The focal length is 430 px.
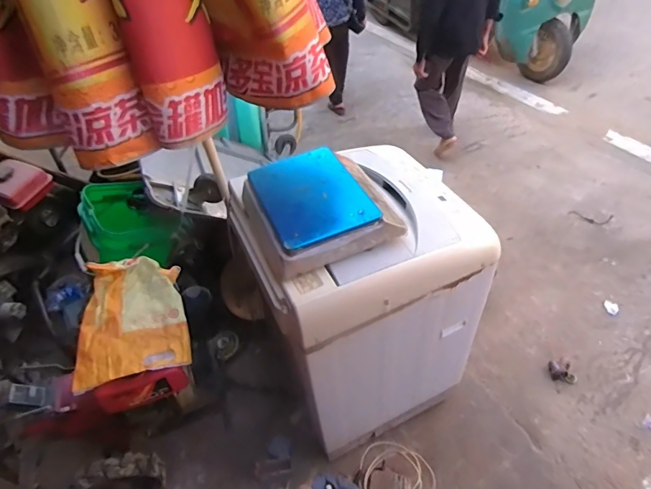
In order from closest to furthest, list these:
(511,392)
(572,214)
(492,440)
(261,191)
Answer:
(261,191), (492,440), (511,392), (572,214)

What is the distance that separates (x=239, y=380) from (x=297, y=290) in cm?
111.9

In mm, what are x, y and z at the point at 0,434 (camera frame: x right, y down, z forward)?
(-1007, 588, 1319)

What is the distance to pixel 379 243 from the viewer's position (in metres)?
0.951

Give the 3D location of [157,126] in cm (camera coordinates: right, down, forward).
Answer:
(-33.1, -23.3, 84.1)

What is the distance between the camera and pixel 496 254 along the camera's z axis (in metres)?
1.051

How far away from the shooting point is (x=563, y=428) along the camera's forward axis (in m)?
1.608

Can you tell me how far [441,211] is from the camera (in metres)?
1.104

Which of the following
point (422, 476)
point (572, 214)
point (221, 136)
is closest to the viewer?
point (422, 476)

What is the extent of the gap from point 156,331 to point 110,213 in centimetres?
82.1

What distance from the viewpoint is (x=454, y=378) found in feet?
4.806

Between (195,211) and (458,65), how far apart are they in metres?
1.936

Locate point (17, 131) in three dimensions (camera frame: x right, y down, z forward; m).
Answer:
(-0.621, -0.227, 0.858)

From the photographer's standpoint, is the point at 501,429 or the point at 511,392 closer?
the point at 501,429

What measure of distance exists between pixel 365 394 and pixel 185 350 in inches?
20.57

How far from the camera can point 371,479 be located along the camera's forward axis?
1272 millimetres

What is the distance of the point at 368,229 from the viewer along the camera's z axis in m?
0.915

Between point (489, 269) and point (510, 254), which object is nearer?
point (489, 269)

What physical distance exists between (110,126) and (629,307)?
2.287 meters

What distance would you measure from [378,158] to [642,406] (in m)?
1.488

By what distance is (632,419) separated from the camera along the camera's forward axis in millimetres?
1653

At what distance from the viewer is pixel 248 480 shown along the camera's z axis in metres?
1.516
